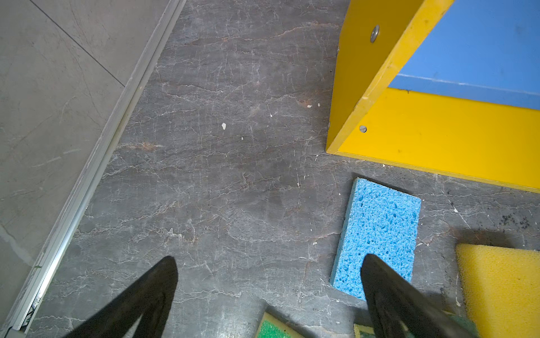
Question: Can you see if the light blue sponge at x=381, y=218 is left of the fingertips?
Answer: No.

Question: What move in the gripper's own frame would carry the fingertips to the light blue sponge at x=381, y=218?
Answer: Right by 5.2 inches; down by 2.7 inches; forward by 4.2 inches.

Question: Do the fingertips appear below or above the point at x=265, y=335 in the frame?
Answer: Above.

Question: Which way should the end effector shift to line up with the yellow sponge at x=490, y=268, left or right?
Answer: right

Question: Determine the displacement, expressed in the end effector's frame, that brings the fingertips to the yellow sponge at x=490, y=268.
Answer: Right by 8.8 inches; down by 3.5 inches; forward by 2.4 inches.

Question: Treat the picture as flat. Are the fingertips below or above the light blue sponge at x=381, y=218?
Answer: Below.

